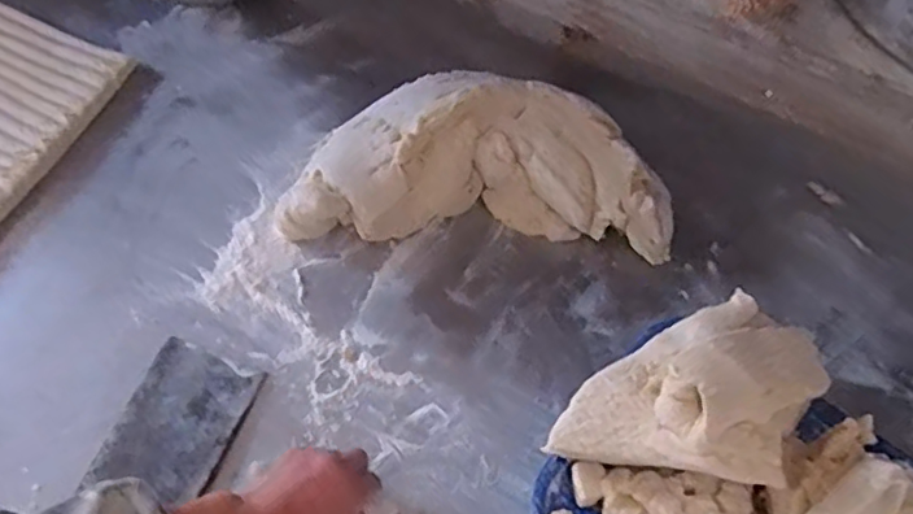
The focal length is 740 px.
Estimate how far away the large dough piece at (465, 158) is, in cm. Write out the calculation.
Endpoints: (278, 201), (672, 228)
Real span ≈ 41.6 cm
Span in the image = √((672 − 278)² + (228 − 201)²) = 395 px
Distance = focal length × real span / span in the image = 740 × 41.6 / 395 = 77.9 cm
